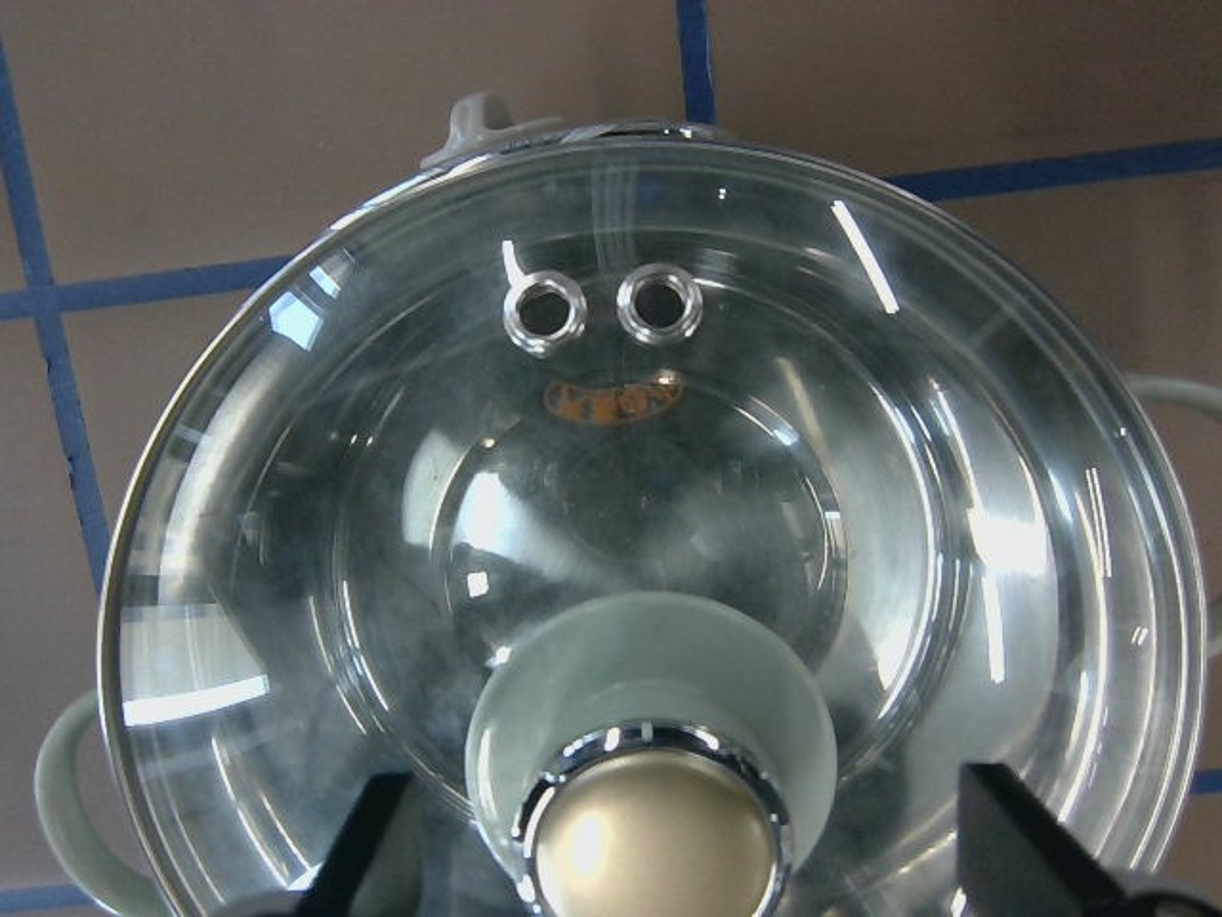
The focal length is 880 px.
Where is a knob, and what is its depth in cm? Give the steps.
Pixel: (652, 841)
Opposite edges: (527, 831), (774, 831)
Apparent size = 774 - 527 = 247 px
Actual size ≈ 3.9 cm
Distance = focal length × actual size / apparent size = 880 × 3.9 / 247 = 13.9 cm
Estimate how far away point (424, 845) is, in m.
0.24
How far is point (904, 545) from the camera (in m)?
0.23
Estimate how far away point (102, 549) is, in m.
0.33
